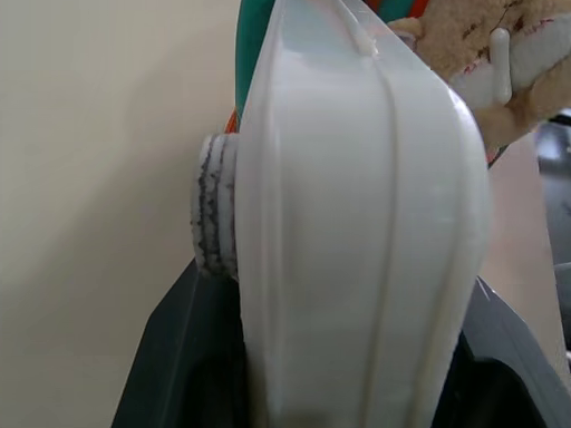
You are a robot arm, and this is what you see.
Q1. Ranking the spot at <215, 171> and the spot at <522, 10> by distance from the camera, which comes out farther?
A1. the spot at <522, 10>

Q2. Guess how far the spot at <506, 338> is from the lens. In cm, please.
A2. ~6.2 centimeters

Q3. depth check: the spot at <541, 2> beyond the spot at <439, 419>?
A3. yes

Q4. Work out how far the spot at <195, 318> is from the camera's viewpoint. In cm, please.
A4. ~6.3 centimeters

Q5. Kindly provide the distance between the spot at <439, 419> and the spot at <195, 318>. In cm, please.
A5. ~3.7 centimeters

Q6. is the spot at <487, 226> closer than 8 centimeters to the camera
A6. yes

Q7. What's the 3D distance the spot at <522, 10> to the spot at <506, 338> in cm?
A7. ~10.9 centimeters

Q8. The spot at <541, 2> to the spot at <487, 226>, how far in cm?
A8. ~10.4 centimeters

